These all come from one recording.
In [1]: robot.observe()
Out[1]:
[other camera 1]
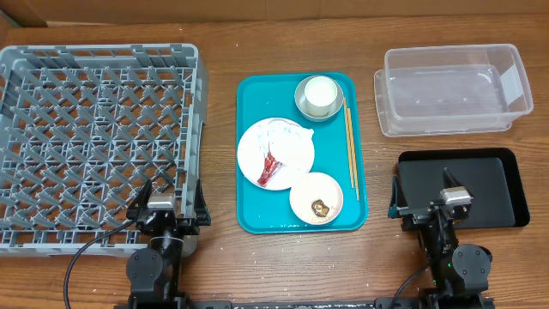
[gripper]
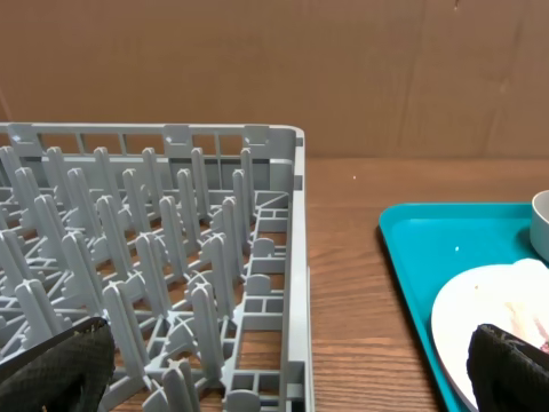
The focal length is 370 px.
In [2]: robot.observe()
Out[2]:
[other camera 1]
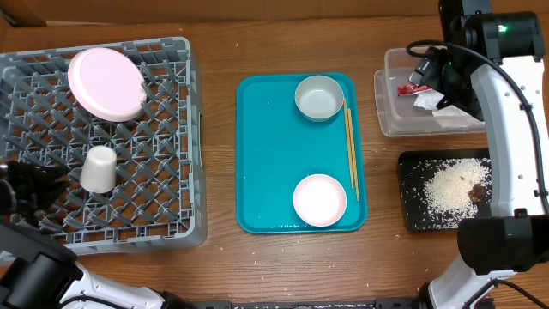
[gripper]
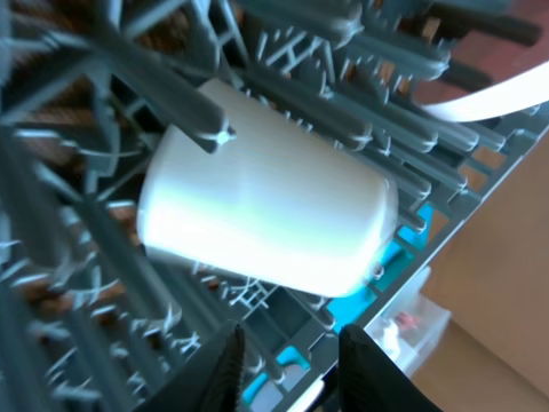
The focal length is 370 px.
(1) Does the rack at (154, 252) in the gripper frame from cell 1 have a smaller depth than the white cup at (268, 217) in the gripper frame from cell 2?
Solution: no
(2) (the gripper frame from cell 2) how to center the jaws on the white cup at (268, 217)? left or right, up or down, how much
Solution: left 0.3 inches and up 0.4 inches
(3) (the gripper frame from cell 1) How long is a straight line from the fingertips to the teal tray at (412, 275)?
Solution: 11.5 inches
